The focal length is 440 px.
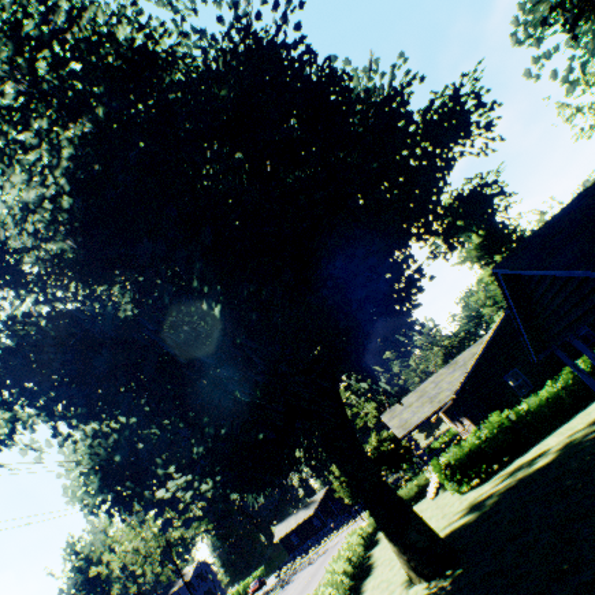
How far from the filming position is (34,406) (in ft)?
41.3

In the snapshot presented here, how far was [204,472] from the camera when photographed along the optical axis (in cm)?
1141

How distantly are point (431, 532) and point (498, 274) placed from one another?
999 centimetres

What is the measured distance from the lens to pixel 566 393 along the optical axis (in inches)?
942

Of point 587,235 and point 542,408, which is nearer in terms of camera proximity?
point 587,235

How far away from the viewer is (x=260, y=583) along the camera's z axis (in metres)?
63.5

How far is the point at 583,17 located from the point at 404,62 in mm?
7273

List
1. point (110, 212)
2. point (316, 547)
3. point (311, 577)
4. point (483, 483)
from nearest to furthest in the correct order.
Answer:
point (110, 212)
point (483, 483)
point (311, 577)
point (316, 547)

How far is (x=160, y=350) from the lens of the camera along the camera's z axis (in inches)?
402

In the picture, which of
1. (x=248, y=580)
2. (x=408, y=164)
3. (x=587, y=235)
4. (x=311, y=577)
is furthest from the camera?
(x=248, y=580)

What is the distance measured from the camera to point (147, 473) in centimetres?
1454

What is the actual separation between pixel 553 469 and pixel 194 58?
67.6ft

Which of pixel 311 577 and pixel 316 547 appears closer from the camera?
pixel 311 577

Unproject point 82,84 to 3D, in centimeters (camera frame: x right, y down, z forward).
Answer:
(-492, -479, 1034)

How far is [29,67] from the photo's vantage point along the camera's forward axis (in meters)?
9.52

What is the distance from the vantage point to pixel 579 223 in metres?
8.48

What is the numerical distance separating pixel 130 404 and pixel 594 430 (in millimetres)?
18142

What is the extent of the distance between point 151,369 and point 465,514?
1698 centimetres

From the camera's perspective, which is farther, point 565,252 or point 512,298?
point 512,298

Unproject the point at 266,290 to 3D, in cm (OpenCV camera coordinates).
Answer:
(-73, -10, 995)

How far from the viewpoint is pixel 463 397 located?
3204 centimetres

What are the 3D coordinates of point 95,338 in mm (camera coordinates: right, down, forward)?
(-4714, 995, 9949)

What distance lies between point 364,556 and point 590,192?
2634cm
